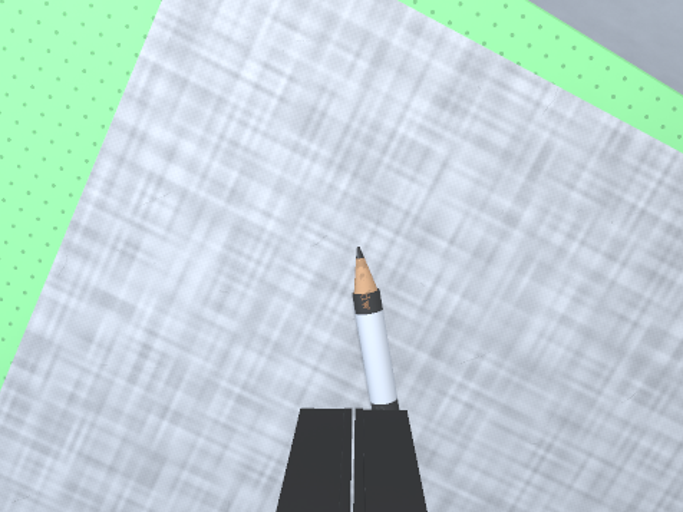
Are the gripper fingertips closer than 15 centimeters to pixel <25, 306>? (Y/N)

N.

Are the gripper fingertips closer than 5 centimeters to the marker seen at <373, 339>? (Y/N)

N.

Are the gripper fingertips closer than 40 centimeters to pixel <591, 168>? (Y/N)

Y.

